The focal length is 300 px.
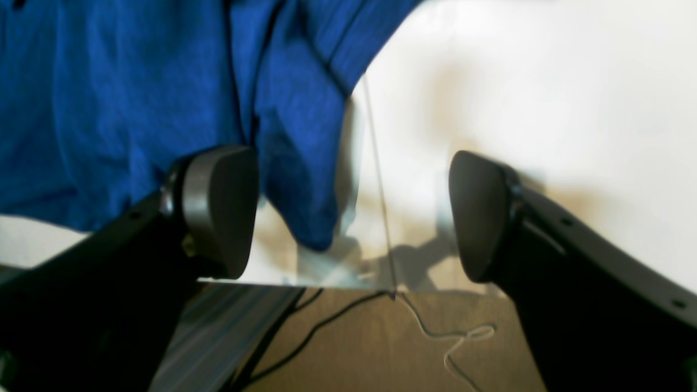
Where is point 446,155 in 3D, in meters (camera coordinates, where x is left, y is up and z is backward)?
(-0.041, 0.017, -0.126)

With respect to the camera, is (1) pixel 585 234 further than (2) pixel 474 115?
No

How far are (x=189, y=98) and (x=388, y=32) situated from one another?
9.8 centimetres

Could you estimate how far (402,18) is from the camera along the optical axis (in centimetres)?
11.5

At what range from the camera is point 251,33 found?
132mm

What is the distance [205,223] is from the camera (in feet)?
0.23

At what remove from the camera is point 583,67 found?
0.10m

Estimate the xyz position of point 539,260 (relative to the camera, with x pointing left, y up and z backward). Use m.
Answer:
(-0.040, -0.014, -0.064)

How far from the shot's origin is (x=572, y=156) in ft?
0.37

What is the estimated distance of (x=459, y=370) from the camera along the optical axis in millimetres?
999

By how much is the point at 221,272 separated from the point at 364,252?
86mm

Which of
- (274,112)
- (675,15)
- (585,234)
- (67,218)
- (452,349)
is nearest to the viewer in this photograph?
(585,234)

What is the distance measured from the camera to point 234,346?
0.28 m

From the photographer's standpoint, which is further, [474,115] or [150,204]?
[474,115]

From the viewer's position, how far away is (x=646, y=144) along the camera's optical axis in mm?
104

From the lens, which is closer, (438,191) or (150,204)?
(150,204)

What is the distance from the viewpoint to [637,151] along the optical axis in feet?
0.35

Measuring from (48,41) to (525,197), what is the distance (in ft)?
0.82

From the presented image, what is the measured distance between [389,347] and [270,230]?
1052 mm

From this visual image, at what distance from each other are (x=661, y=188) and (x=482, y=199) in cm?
8.3

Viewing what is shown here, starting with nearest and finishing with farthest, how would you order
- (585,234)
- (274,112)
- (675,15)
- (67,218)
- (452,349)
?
(585,234) < (675,15) < (274,112) < (67,218) < (452,349)

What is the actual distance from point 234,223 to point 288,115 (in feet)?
0.23

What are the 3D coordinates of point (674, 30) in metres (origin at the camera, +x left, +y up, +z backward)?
(-0.104, 0.052, -0.093)
